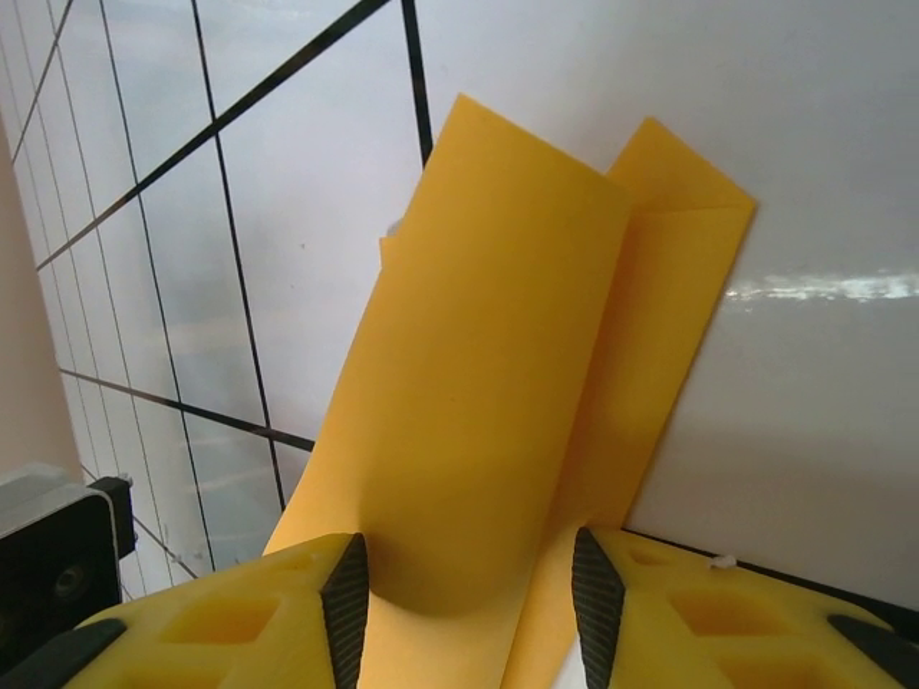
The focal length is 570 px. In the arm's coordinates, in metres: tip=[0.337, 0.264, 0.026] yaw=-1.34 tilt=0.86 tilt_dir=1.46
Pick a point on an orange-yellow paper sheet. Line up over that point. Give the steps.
Orange-yellow paper sheet: at (441, 445)
Where the gripper would land: (473, 558)
Offset right in the picture ≈ -0.004 m
Offset up in the picture ≈ 0.019 m
Picture right, in the arm's axes = (cos(yaw), sin(yaw)) = (cos(-1.34), sin(-1.34)) = (0.229, -0.973)
Picture up, in the arm's axes = (-sin(yaw), cos(yaw)) = (0.973, 0.229)
Move = offset right × picture right + offset up × picture up = -0.004 × (0.229, -0.973) + 0.019 × (0.973, 0.229) = (0.018, 0.008) m
Target = tip + move = (0.337, 0.264) + (0.018, 0.008) = (0.355, 0.272) m
Distance to move = √(0.018² + 0.008²) = 0.01970 m
Lined up to begin with (within 0.02 m)? 0.01970 < 0.02, so yes
